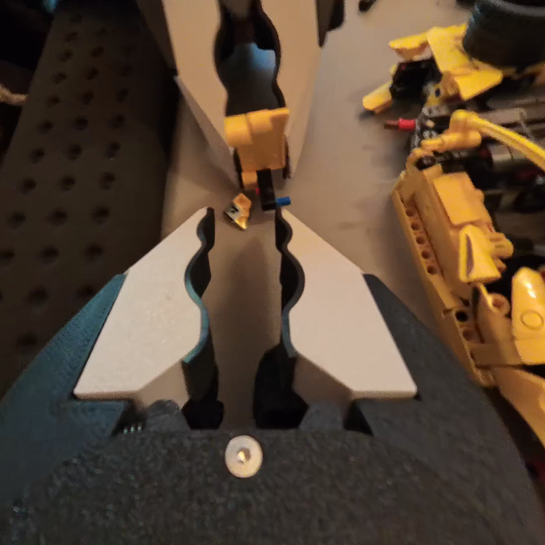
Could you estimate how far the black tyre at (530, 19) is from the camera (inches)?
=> Looks like 5in.
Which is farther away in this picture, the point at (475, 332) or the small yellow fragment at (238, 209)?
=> Farther: the small yellow fragment at (238, 209)
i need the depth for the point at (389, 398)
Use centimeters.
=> 7cm or so.
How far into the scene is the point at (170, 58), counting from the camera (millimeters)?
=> 135mm.
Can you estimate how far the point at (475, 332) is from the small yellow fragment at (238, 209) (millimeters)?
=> About 125mm apart.
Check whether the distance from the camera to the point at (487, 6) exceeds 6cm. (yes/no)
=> yes
